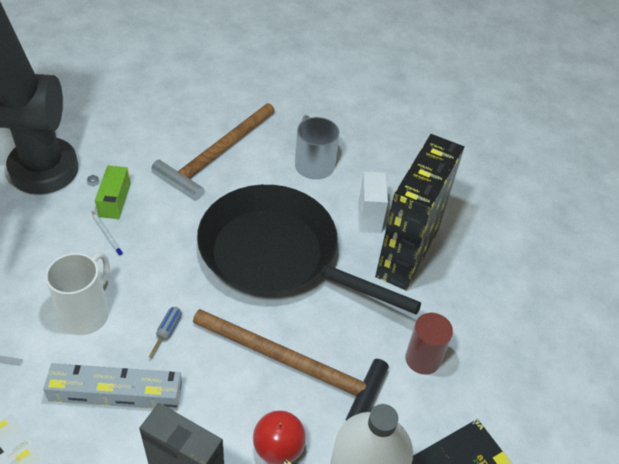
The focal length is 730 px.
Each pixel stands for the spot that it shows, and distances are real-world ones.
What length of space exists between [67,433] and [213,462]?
0.29 m

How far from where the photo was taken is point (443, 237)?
1.33 m

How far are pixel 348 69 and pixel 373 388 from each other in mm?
801

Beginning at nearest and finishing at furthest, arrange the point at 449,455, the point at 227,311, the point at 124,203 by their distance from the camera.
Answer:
the point at 449,455 < the point at 227,311 < the point at 124,203

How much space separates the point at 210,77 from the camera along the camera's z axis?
1574 mm

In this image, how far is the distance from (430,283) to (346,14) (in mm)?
805

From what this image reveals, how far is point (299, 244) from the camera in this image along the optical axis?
1288 millimetres

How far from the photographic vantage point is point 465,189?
140.8 centimetres

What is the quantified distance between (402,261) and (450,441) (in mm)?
300

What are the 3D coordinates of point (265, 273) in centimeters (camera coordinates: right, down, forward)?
(-7.6, 7.1, 124.2)

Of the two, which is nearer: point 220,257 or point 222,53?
point 220,257

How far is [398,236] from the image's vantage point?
3.791 feet

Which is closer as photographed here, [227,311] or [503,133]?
[227,311]

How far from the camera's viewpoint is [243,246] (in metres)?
1.28

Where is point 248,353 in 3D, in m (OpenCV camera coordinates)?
(-0.095, 0.190, 1.146)

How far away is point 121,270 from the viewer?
1231 millimetres

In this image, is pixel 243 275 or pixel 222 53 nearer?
pixel 243 275

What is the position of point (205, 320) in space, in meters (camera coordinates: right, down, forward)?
(-0.164, 0.140, 1.151)

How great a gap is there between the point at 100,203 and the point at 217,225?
20.6 centimetres

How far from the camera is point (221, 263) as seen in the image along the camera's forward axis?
4.101 feet

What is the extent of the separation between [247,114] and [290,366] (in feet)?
1.97

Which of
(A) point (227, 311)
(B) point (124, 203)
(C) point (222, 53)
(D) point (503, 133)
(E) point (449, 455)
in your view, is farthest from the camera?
(C) point (222, 53)

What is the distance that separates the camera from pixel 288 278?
123.9 cm
